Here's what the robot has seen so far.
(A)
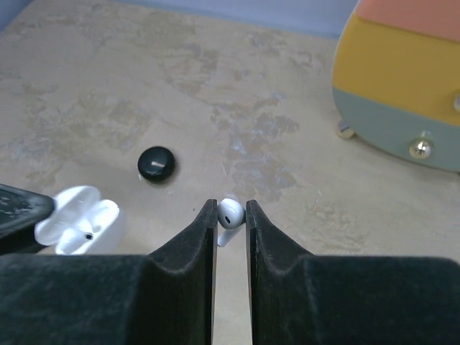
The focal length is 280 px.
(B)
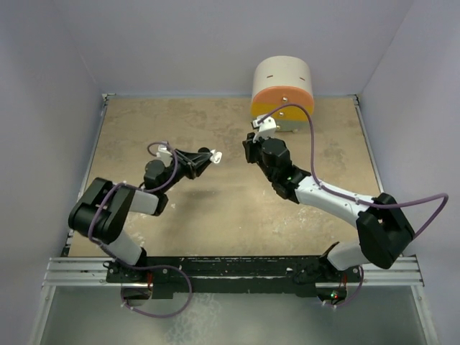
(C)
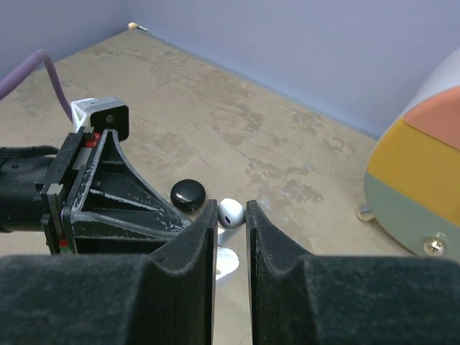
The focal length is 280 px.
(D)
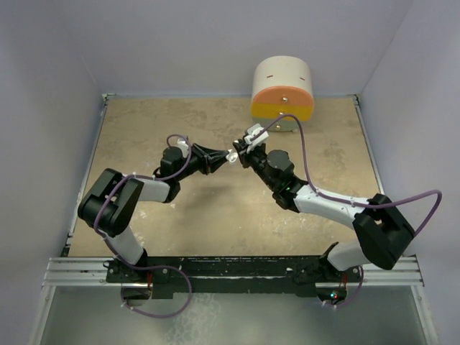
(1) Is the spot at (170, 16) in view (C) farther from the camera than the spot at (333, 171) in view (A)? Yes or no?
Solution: Yes.
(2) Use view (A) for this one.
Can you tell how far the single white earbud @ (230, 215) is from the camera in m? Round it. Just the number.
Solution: 0.14
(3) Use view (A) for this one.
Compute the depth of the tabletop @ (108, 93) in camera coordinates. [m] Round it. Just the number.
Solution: 0.45
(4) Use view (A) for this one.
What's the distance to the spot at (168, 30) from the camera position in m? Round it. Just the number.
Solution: 0.50
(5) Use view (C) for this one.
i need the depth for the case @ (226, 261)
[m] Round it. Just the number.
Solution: 0.21
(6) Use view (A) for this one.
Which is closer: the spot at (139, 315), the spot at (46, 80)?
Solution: spot at (139, 315)
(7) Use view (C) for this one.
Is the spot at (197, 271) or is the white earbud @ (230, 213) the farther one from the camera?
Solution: white earbud @ (230, 213)
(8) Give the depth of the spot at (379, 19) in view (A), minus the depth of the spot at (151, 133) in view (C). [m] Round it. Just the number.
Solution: -0.26
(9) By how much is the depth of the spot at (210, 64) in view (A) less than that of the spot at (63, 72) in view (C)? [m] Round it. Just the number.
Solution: 0.11
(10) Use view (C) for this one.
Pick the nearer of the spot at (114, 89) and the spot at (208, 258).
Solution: spot at (208, 258)
